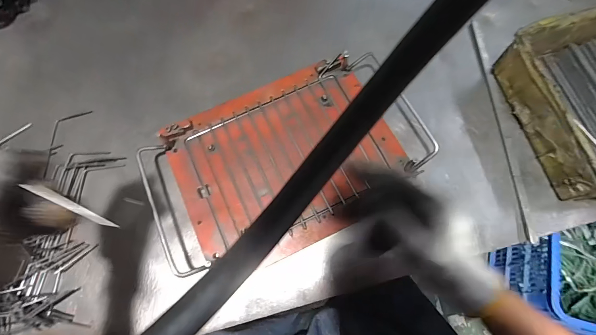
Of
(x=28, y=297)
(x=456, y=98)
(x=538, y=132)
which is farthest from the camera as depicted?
(x=456, y=98)

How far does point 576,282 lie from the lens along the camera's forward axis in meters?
0.916

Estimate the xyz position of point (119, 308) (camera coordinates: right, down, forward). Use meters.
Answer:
(-0.225, 0.177, 0.383)

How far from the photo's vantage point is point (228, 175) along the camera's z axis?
0.421 metres

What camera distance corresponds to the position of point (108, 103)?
18.94 inches

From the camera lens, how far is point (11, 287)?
37.6 centimetres

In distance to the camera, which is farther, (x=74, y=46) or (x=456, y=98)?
(x=74, y=46)

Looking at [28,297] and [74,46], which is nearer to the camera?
[28,297]

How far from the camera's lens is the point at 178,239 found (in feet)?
1.335

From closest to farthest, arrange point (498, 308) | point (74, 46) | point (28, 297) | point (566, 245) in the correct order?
point (498, 308)
point (28, 297)
point (74, 46)
point (566, 245)

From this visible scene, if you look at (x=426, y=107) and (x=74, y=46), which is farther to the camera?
(x=74, y=46)

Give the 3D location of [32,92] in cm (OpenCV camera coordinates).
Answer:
(-43.1, -12.2, 49.3)

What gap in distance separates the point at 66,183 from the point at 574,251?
1.301 m

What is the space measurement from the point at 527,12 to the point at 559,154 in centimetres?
28.7

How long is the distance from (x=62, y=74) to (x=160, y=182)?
26.7 cm

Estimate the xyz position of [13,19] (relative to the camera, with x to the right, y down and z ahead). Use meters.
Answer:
(-0.514, -0.267, 0.550)

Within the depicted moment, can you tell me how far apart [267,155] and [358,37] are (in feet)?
0.854

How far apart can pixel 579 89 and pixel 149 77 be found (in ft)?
2.151

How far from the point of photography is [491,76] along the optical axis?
47.0cm

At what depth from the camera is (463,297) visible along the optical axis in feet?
0.835

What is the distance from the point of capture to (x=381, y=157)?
16.73 inches

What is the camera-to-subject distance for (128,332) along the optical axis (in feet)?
1.232

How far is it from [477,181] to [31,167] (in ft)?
1.606
